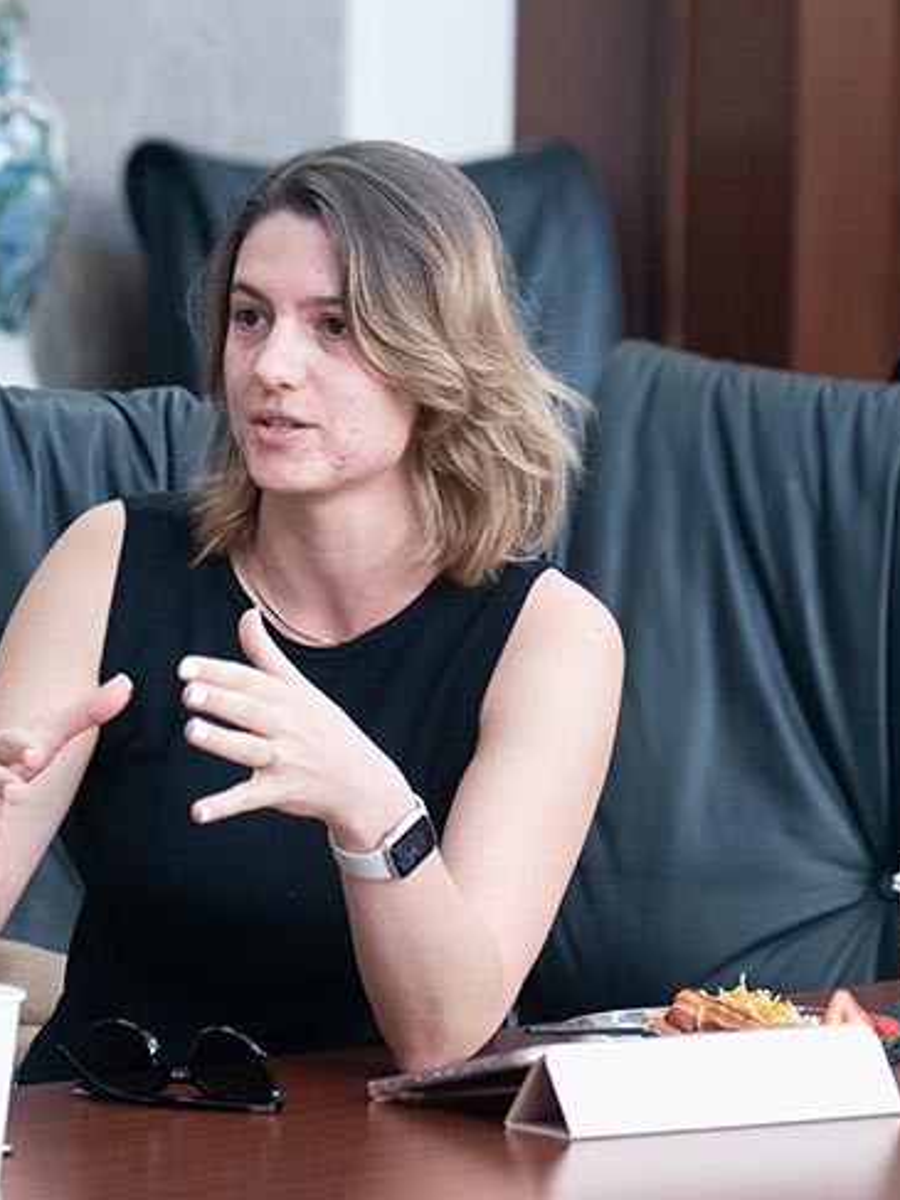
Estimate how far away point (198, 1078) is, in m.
3.767
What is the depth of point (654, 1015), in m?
3.898
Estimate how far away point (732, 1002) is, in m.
3.835
